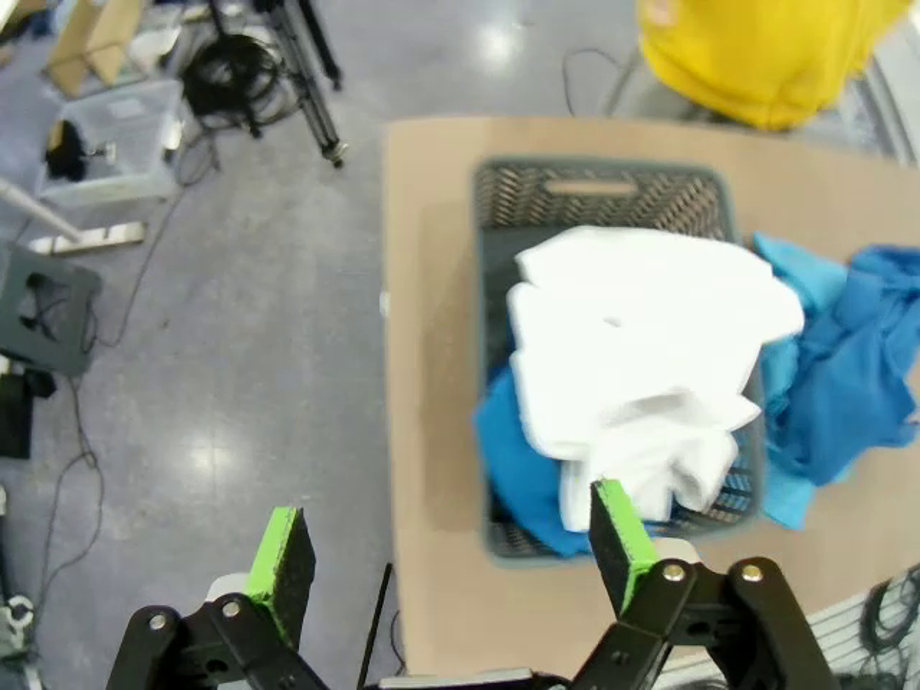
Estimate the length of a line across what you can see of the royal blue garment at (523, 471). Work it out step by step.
True size ≈ 4.3 cm
Edges: (493, 487), (549, 458)
Size in pixels = √((549 − 493)² + (487 − 458)²) = 63 px
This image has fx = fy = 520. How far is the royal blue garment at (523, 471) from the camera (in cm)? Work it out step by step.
Depth = focal length × true size ÷ size in pixels = 520 × 4.3 ÷ 63 = 35.5 cm
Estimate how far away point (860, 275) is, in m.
0.408
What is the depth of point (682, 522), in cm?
37.7
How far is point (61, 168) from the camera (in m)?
1.266
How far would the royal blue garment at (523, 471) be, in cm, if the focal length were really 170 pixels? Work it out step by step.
Depth = focal length × true size ÷ size in pixels = 170 × 4.3 ÷ 63 = 11.6 cm
